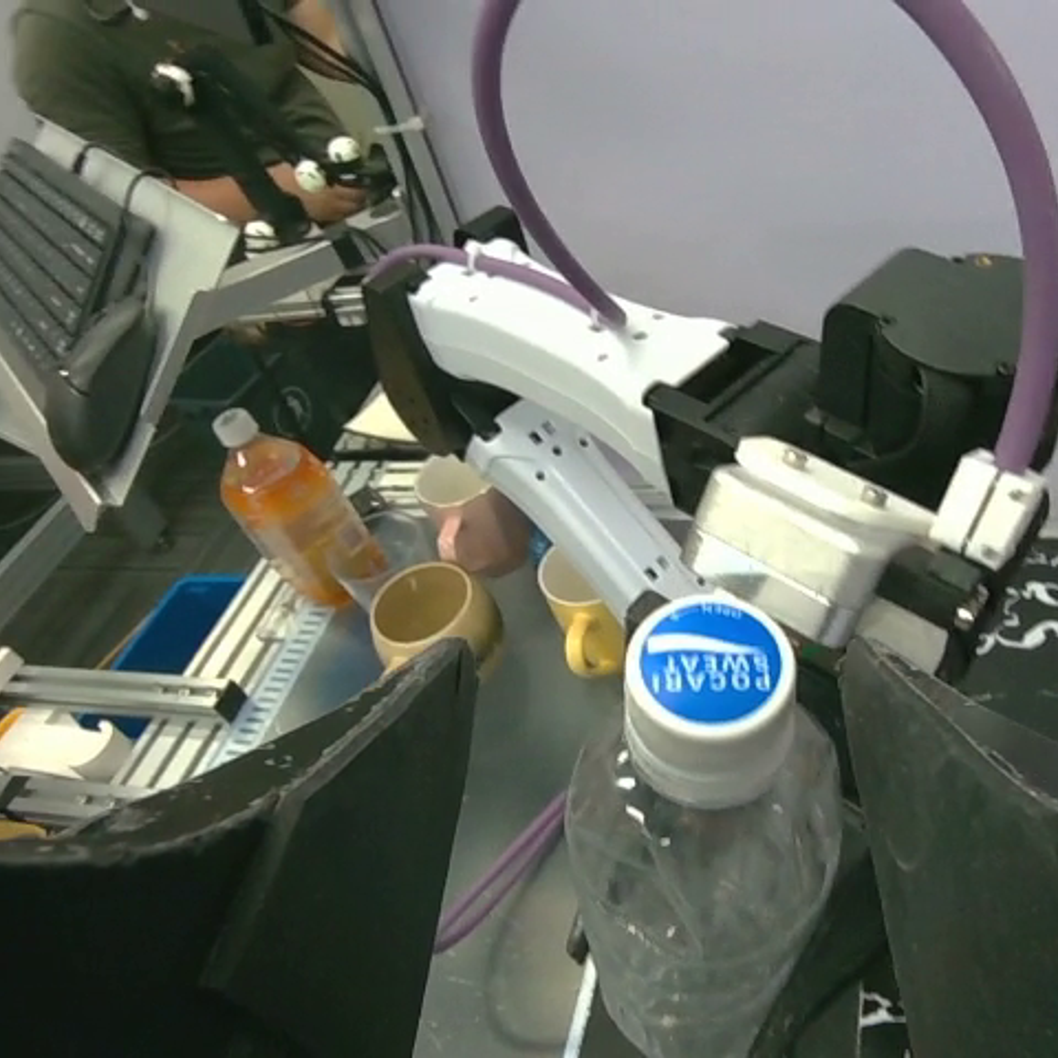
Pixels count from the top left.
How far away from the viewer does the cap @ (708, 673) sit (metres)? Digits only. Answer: 0.141
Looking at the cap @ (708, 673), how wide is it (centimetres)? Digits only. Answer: 2.6
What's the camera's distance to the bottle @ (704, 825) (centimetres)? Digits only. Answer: 15.6
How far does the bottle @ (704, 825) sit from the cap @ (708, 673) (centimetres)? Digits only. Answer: 3.4
